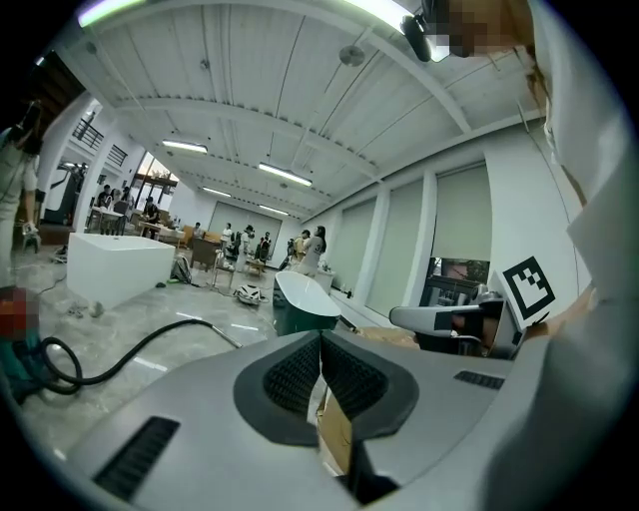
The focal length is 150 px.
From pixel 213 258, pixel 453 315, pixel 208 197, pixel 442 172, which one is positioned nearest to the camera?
pixel 453 315

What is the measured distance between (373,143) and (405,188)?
91.8cm

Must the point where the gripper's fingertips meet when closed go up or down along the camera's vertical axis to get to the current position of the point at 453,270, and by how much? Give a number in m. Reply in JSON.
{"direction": "down", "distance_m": 0.117}

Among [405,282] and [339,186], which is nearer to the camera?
[405,282]

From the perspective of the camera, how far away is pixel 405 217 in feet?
7.07

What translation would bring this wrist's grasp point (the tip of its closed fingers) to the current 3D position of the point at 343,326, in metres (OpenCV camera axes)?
(0.450, 1.249, 2.488)

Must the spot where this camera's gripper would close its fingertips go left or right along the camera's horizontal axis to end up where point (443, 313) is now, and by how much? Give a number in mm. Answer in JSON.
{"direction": "right", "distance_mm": 120}

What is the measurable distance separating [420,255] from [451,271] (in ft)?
1.36

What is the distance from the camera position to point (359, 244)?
3.14m

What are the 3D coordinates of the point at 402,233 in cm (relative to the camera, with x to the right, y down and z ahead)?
(129.9, -35.8, 214.7)

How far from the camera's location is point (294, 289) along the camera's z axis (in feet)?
7.24

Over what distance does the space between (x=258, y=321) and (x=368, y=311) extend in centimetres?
165.7

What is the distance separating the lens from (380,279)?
233.5cm

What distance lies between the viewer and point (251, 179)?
13.283 feet

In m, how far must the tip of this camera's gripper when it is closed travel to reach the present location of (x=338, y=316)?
1.41

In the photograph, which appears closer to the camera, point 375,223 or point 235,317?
point 235,317

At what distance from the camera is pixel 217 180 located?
4.38 metres

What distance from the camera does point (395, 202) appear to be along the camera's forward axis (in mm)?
2407

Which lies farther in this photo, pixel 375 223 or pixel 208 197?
pixel 208 197

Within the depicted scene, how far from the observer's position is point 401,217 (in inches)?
87.76

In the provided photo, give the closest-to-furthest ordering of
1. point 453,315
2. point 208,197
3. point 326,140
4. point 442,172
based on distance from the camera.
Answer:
1. point 453,315
2. point 442,172
3. point 326,140
4. point 208,197

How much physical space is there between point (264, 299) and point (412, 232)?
275.3 cm

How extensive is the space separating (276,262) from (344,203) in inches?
125.85

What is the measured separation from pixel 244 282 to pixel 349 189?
346.3 centimetres

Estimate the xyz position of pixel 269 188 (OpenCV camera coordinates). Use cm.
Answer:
(-160.7, -219.7, 448.7)

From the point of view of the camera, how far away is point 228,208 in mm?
4775

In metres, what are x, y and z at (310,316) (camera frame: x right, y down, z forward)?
(-0.077, 0.524, 1.242)
